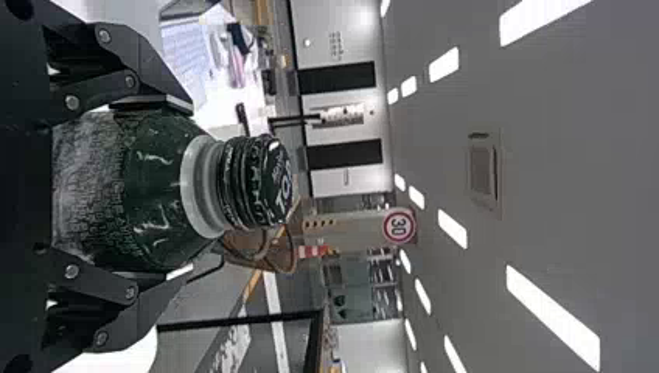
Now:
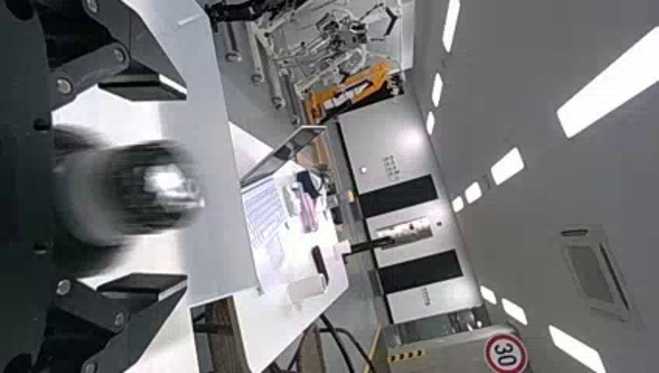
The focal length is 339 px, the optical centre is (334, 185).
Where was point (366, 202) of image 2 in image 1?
[304, 79]
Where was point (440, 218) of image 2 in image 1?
[374, 107]
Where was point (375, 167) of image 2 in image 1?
[320, 42]
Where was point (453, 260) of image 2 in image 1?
[377, 148]
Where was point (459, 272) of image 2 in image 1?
[379, 160]
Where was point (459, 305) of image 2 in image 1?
[373, 188]
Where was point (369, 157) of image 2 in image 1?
[315, 29]
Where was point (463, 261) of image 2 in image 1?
[386, 151]
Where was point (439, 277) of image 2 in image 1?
[361, 161]
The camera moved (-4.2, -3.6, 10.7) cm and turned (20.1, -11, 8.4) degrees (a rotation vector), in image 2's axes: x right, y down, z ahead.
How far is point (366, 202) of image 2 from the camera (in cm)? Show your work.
Same point in image 1: (304, 79)
Lens distortion: small
Without the rotation = (304, 79) rotated by (-20.1, 11, -8.4) degrees = (364, 202)
Disparity in x = 364 - 366 = -2 px, too small to triangulate
Estimated depth ~ 812.7 cm
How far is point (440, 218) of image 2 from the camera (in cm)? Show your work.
Same point in image 1: (374, 107)
Lens distortion: small
Without the rotation = (374, 107) rotated by (-20.1, 11, -8.4) degrees = (438, 217)
Disparity in x = 438 - 440 = -2 px, too small to triangulate
Estimated depth ~ 799.8 cm
